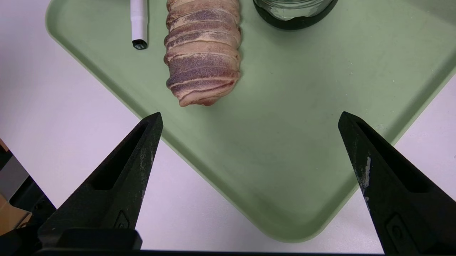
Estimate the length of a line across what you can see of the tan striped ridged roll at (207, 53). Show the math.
True size ≈ 6.2 cm
Opposite edges: (166, 53), (238, 53)
Size in pixels = 238 - 166 = 72 px
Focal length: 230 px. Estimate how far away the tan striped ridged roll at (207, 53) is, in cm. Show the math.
Depth = focal length * true size / size in pixels = 230 * 6.2 / 72 = 19.8 cm
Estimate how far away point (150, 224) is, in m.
0.23
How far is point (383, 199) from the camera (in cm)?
8.0
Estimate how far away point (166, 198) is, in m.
0.23
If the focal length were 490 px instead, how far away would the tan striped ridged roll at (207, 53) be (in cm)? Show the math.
Depth = focal length * true size / size in pixels = 490 * 6.2 / 72 = 42.2 cm
